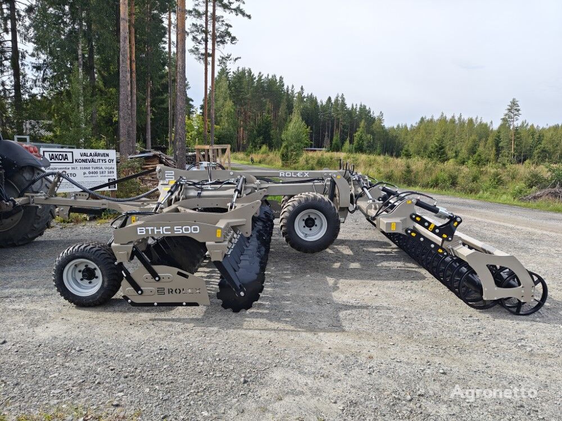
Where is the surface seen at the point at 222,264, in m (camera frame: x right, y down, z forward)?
(-0.55, 0.52, 3.92)

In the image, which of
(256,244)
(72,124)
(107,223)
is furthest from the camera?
(72,124)

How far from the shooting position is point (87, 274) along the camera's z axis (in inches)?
166

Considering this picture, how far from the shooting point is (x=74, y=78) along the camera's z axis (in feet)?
41.5

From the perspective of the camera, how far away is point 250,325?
3.88m

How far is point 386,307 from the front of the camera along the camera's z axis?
439cm

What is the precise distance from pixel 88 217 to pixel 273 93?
72.2 meters

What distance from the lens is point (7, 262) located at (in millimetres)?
5969

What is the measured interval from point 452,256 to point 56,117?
47.8ft

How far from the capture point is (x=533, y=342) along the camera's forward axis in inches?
143

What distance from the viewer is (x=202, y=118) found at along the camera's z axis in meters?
56.5

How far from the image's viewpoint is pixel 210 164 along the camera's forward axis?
7039 mm

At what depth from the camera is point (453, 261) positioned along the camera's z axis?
15.3ft

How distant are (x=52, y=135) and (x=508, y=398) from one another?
603 inches

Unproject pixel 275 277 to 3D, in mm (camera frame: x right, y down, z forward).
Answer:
(-77, 881, 5387)

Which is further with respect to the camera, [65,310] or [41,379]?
[65,310]

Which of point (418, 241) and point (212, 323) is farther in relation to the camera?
point (418, 241)

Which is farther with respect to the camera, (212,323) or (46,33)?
(46,33)

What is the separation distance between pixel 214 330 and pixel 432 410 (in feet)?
6.36

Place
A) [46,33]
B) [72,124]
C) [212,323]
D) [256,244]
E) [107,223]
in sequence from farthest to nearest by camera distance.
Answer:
[46,33], [72,124], [107,223], [256,244], [212,323]

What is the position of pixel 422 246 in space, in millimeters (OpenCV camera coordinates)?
(1859, 467, 5379)

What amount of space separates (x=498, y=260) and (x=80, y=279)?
14.1 ft

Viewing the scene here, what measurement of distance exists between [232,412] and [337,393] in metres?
0.73
